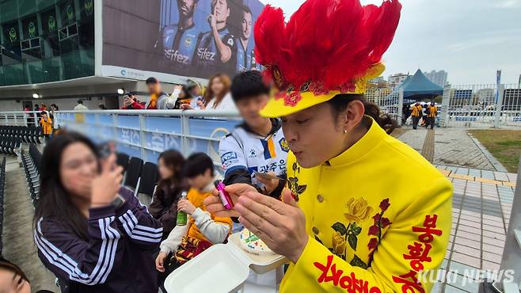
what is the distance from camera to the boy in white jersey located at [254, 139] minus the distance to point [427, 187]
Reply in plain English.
The front-to-back separation from point [427, 187] back to the boy in white jersey located at [254, 139] is 46.9 cm.
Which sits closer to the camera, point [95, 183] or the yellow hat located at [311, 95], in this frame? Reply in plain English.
Comparing point [95, 183] with the yellow hat located at [311, 95], the nearer to the camera is point [95, 183].
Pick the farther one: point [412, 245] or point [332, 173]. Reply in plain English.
Of point [412, 245] and point [332, 173], the one farther from the camera is point [332, 173].
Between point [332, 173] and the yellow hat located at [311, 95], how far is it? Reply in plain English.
The distance from the yellow hat located at [311, 95] to point [332, 173] is 32.7 cm.
